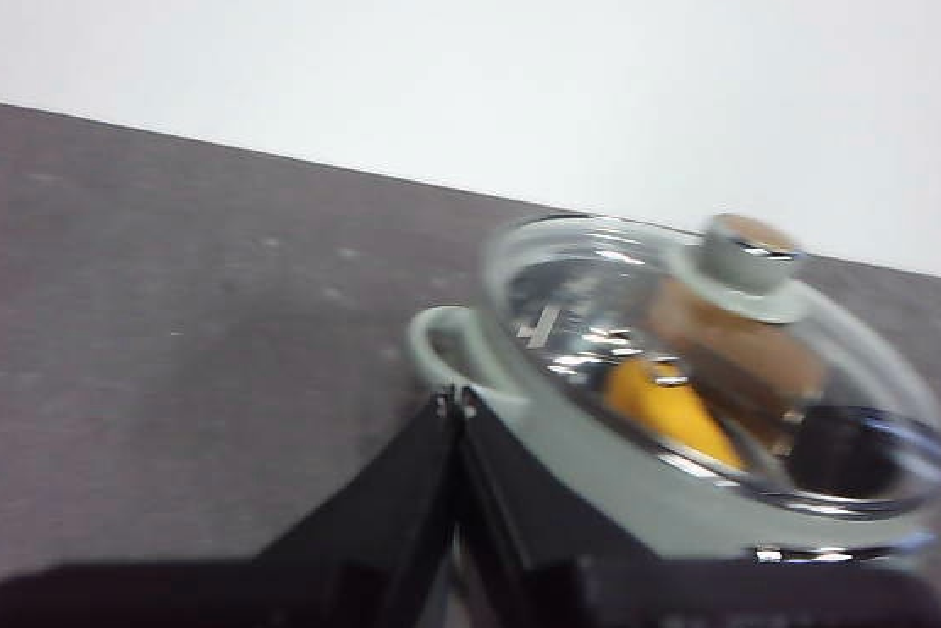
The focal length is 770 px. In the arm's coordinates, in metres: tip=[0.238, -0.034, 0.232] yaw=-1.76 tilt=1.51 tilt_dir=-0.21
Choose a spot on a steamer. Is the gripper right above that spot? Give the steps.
Steamer: pixel (577, 444)
Spot straight below the gripper: below the picture
Offset right in the picture ≈ 0.077 m
Offset up in the picture ≈ 0.135 m
Picture right, in the arm's axes = (cos(yaw), sin(yaw)) = (cos(-1.76), sin(-1.76)) = (-0.188, -0.982)
Picture up, in the arm's axes = (-sin(yaw), cos(yaw)) = (0.982, -0.188)
Move = offset right × picture right + offset up × picture up = 0.077 × (-0.188, -0.982) + 0.135 × (0.982, -0.188) = (0.118, -0.101) m
Goal = tip + move = (0.238, -0.034) + (0.118, -0.101) = (0.356, -0.135) m
Distance to move = √(0.118² + (-0.101)²) = 0.155 m
Lined up (within 0.02 m)? 0.155 ≥ 0.02, so no
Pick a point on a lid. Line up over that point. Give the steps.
Lid: pixel (715, 358)
Spot straight below the gripper: below the picture
Offset right in the picture ≈ 0.166 m
Offset up in the picture ≈ 0.232 m
Picture right, in the arm's axes = (cos(yaw), sin(yaw)) = (cos(-1.76), sin(-1.76)) = (-0.188, -0.982)
Picture up, in the arm's axes = (-sin(yaw), cos(yaw)) = (0.982, -0.188)
Move = offset right × picture right + offset up × picture up = 0.166 × (-0.188, -0.982) + 0.232 × (0.982, -0.188) = (0.197, -0.207) m
Goal = tip + move = (0.238, -0.034) + (0.197, -0.207) = (0.435, -0.241) m
Distance to move = √(0.197² + (-0.207)²) = 0.286 m
Already lined up (within 0.02 m)? 0.286 ≥ 0.02, so no
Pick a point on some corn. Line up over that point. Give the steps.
Corn: pixel (665, 410)
Spot straight below the gripper: below the picture
Offset right in the picture ≈ 0.152 m
Offset up in the picture ≈ 0.229 m
Picture right, in the arm's axes = (cos(yaw), sin(yaw)) = (cos(-1.76), sin(-1.76)) = (-0.188, -0.982)
Picture up, in the arm's axes = (-sin(yaw), cos(yaw)) = (0.982, -0.188)
Move = offset right × picture right + offset up × picture up = 0.152 × (-0.188, -0.982) + 0.229 × (0.982, -0.188) = (0.196, -0.192) m
Goal = tip + move = (0.238, -0.034) + (0.196, -0.192) = (0.434, -0.226) m
Distance to move = √(0.196² + (-0.192)²) = 0.274 m
Already lined up (within 0.02 m)? 0.274 ≥ 0.02, so no
